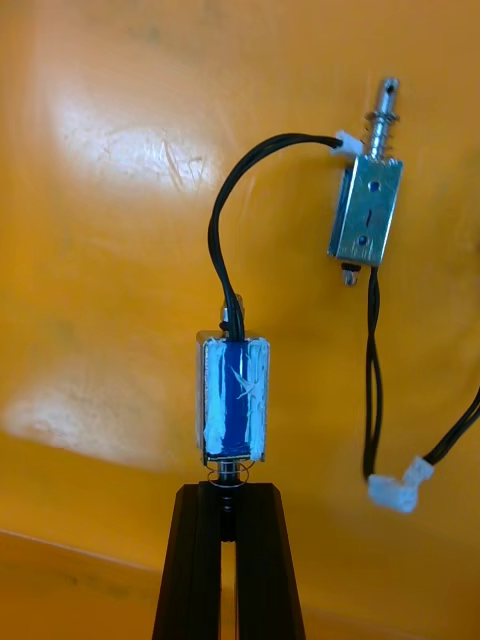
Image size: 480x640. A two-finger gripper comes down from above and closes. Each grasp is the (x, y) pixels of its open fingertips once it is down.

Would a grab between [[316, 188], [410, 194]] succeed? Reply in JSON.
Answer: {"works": true}

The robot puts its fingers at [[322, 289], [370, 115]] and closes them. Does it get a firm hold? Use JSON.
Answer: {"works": true}

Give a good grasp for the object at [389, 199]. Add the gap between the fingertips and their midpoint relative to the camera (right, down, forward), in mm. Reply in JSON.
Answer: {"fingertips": [[299, 199], [419, 220]], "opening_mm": 38, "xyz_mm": [40, -31, 121]}

